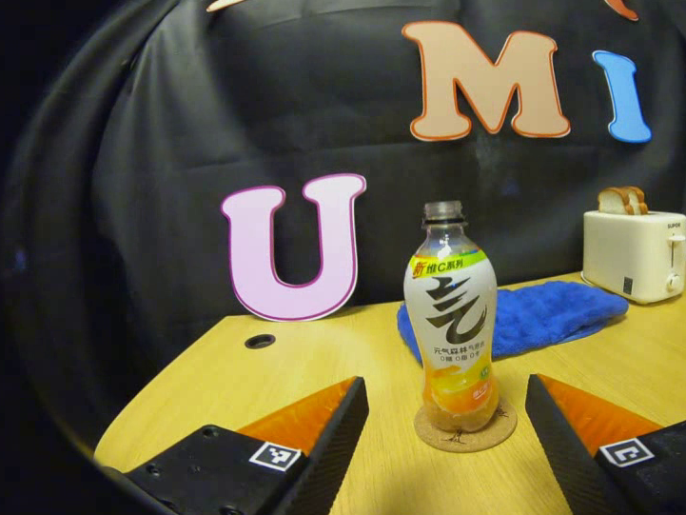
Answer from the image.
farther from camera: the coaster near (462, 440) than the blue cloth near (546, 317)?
No
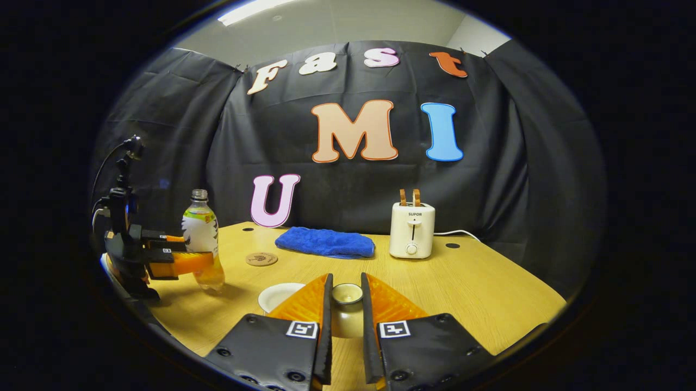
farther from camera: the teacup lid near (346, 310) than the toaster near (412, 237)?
No
